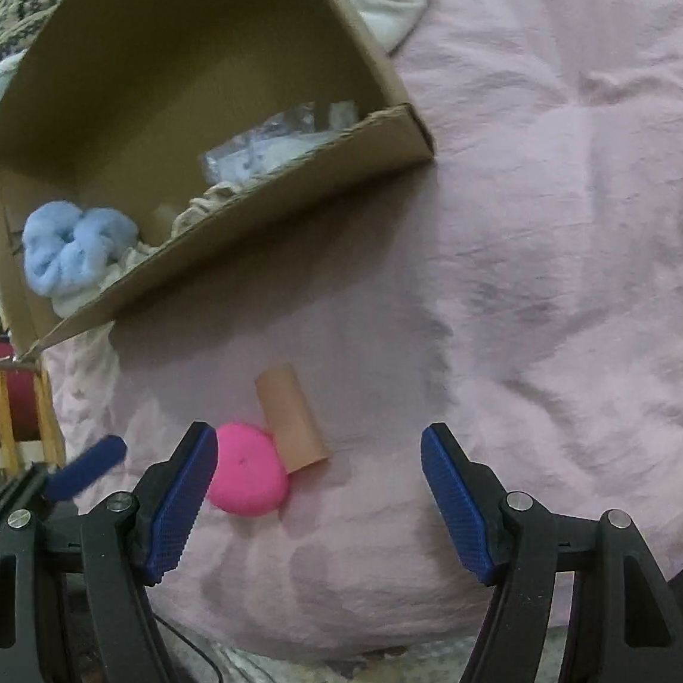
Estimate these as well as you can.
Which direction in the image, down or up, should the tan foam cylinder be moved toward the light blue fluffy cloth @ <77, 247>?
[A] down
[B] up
B

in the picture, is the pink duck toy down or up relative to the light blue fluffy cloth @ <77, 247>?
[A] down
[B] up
A

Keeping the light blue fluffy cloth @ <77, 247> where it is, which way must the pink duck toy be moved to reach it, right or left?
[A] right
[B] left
B

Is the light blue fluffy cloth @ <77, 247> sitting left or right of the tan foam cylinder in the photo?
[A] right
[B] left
B

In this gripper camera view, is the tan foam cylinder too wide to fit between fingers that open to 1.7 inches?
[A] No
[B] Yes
A

